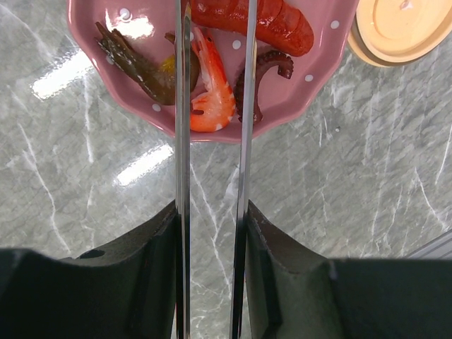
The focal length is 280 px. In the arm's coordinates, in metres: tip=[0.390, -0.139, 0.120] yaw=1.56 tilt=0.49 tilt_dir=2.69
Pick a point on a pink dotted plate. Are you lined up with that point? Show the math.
Pink dotted plate: at (293, 95)
Where the gripper would land: (192, 139)
Gap right in the image ≈ 0.084 m
Gap up in the image ≈ 0.039 m
Image right, in the arm's axes = (cos(yaw), sin(yaw)) = (cos(1.56), sin(1.56)) = (0.011, 1.000)
Image up, in the arm's axes = (-sin(yaw), cos(yaw)) = (-1.000, 0.011)
Move = gap right × image right + gap up × image up = 0.084 × (0.011, 1.000) + 0.039 × (-1.000, 0.011) = (-0.038, 0.084) m
Target = tip + move = (0.390, -0.139) + (-0.038, 0.084) = (0.352, -0.055) m
Length of the move = √((-0.038)² + 0.084²) = 0.092 m
Lined up (within 0.02 m)? 0.092 ≥ 0.02, so no
